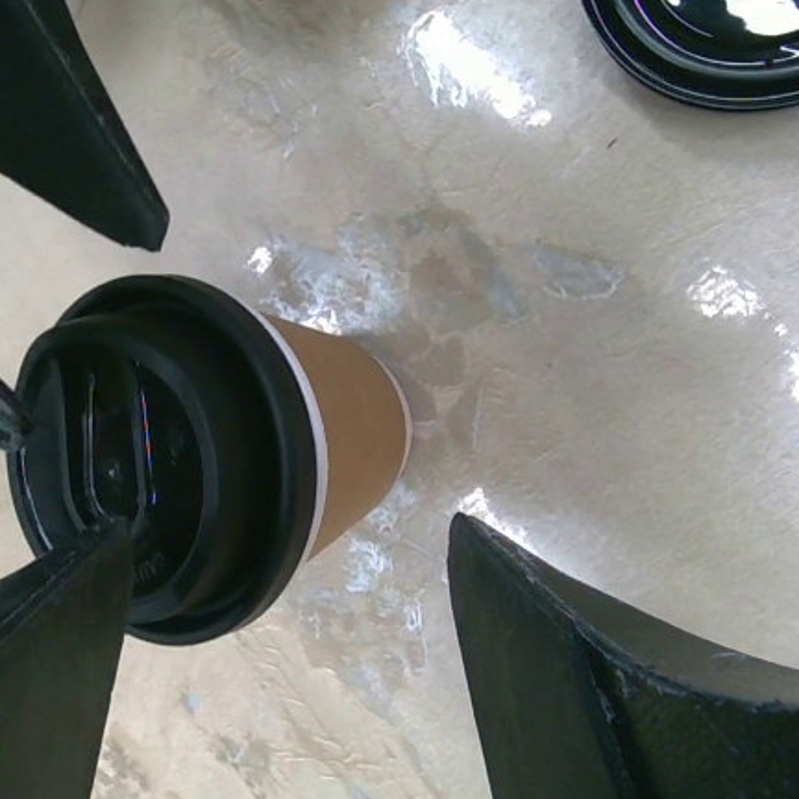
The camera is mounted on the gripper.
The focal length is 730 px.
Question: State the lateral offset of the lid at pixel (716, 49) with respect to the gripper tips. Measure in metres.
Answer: 0.100 metres to the right.

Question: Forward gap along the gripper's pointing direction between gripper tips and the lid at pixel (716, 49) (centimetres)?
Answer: 9.7 centimetres.

